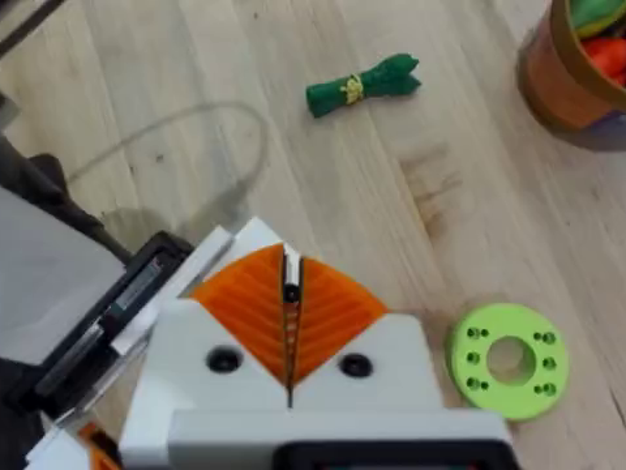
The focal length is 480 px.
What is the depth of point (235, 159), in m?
0.428
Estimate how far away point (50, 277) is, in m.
0.188
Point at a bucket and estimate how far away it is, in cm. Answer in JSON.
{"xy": [566, 72], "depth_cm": 34.8}
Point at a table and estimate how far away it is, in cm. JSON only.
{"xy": [507, 235], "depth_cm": 40.6}
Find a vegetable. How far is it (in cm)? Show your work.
Pixel: (364, 84)
Endpoints: (305, 98), (411, 72)
Size in pixels = sqrt((411 - 305)**2 + (98 - 72)**2) = 109 px
True size ~ 9.4 cm
Distance = focal length * true size / size in pixels = 480 * 9.4 / 109 = 41.4 cm
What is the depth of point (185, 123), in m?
0.436
